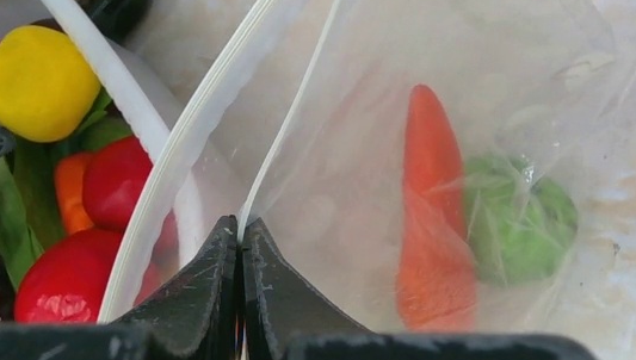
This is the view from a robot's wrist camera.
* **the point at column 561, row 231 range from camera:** 32.9 cm
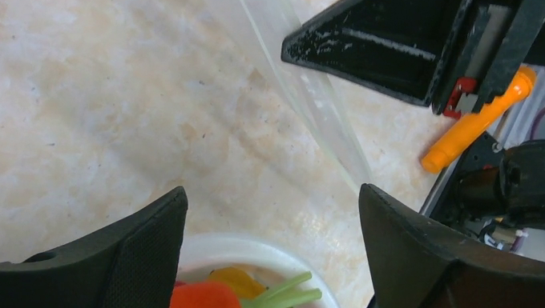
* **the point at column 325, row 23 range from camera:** 17.0 cm
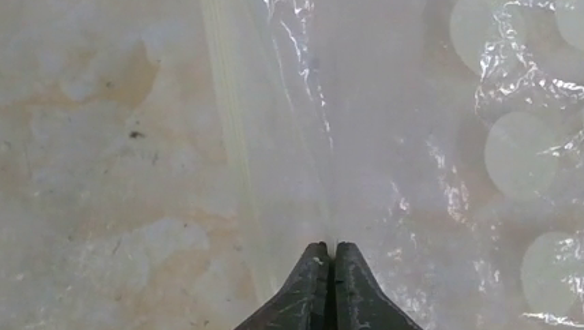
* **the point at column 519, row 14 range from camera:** 20.2 cm
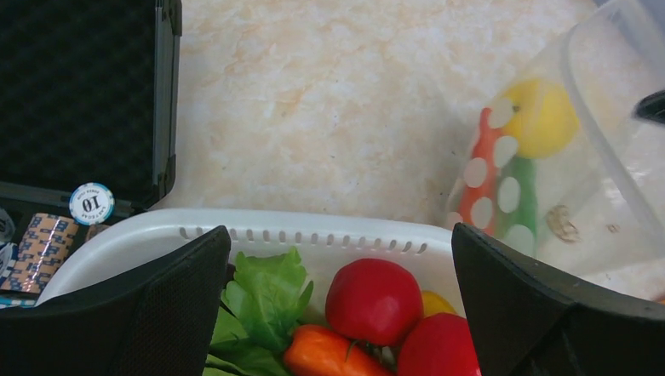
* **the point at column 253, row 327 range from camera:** 27.9 cm
